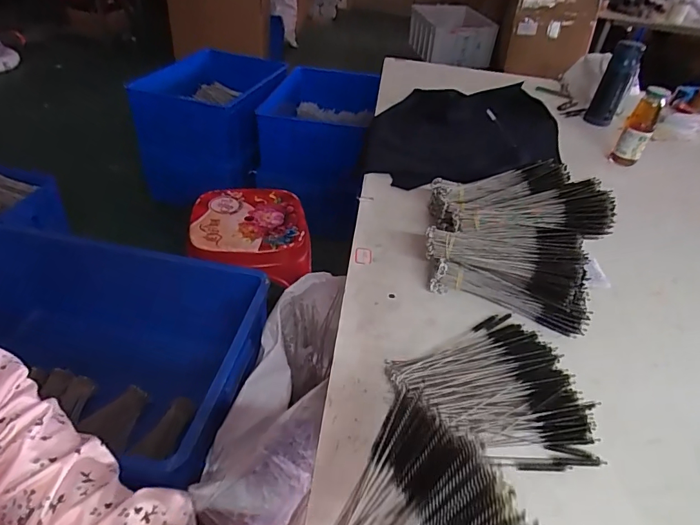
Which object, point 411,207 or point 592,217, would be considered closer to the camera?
point 592,217

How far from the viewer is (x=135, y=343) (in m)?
1.044

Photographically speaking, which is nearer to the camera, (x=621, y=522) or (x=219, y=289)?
(x=621, y=522)

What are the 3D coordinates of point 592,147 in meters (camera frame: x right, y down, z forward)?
(0.583, -0.277, 1.077)

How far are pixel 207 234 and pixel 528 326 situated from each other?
0.725 meters

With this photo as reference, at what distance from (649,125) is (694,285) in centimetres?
43.4

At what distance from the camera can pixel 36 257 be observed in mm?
936

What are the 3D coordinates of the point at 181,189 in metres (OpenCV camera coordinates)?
(-0.690, -0.300, 1.838)

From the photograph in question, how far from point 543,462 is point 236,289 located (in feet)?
2.138

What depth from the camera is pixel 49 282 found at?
0.970 meters

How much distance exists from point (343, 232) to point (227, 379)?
1.145 m

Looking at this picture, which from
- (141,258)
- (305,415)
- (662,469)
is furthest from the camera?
(141,258)

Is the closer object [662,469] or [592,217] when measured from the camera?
[662,469]

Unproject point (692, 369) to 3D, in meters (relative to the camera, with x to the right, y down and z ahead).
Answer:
(0.432, 0.135, 0.565)

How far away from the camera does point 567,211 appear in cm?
58.1

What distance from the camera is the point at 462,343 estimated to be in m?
0.551

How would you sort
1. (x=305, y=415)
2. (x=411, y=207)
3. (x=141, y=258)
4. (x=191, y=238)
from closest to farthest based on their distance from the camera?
(x=305, y=415) → (x=411, y=207) → (x=141, y=258) → (x=191, y=238)

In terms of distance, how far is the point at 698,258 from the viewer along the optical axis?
732 millimetres

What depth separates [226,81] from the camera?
202.0cm

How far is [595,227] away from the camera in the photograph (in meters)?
0.571

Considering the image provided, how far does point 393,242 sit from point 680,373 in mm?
419

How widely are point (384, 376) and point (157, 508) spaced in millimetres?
299

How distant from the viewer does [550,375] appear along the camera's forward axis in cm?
50.1
